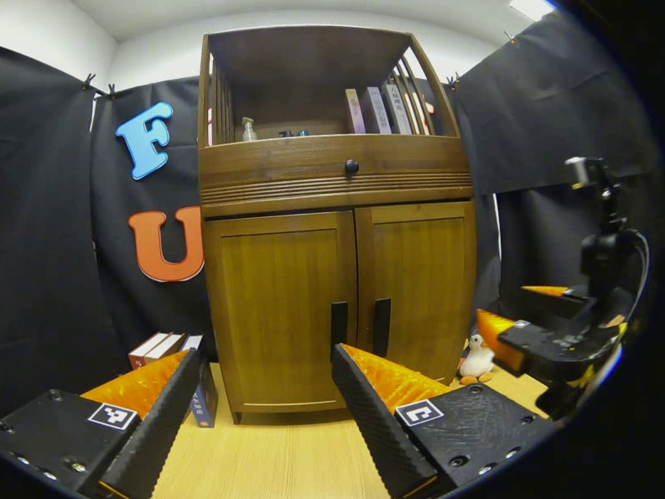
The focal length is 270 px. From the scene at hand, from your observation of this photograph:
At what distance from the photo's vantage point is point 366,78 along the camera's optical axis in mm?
708

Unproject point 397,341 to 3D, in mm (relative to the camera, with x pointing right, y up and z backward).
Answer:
(143, -216, -522)

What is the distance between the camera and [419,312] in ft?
1.711

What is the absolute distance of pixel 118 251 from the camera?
0.754 meters

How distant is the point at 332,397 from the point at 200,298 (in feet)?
1.995

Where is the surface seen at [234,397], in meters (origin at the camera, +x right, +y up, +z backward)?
(-0.198, -0.390, -0.499)

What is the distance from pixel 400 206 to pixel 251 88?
0.652 metres

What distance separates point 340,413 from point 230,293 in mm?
488

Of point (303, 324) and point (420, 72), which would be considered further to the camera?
point (420, 72)

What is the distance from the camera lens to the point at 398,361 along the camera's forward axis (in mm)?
530

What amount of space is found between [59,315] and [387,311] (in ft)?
3.082

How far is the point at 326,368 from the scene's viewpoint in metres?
0.519

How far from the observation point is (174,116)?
2.560ft

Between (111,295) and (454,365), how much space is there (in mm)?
1166

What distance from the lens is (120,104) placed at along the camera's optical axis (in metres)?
0.697

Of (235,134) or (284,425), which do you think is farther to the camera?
(235,134)

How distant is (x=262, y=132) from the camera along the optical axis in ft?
2.539

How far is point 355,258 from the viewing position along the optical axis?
491 millimetres

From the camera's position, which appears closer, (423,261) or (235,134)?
(423,261)

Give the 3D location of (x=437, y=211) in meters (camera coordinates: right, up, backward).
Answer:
(0.211, 0.079, -0.499)

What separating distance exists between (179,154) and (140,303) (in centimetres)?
66.2
